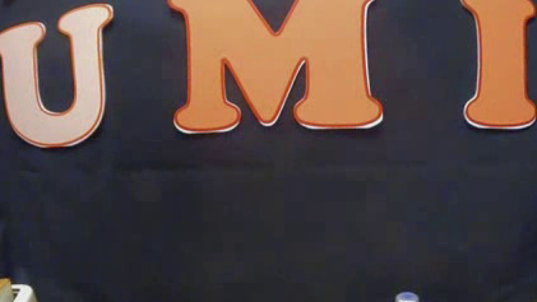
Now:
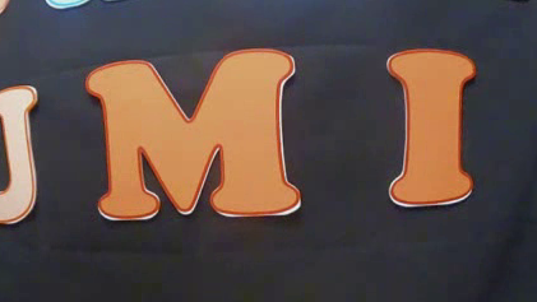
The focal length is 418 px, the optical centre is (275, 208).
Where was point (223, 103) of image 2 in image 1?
[310, 20]
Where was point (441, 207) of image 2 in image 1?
[510, 131]
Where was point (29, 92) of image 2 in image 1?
[105, 9]
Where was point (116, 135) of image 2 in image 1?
[199, 47]
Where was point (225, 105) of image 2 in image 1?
[311, 21]
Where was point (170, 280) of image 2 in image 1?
[244, 200]
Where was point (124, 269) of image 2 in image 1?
[195, 189]
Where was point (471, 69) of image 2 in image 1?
[532, 9]
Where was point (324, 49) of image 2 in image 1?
out of view
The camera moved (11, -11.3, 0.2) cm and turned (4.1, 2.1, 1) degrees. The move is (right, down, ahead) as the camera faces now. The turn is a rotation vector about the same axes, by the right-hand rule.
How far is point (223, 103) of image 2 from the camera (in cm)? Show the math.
In image 1: (310, 20)
Lens distortion: too large to triangulate
Estimated depth ≈ 65.8 cm
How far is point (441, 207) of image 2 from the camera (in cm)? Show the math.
In image 1: (510, 131)
Lens distortion: too large to triangulate
Estimated depth ≈ 69.2 cm
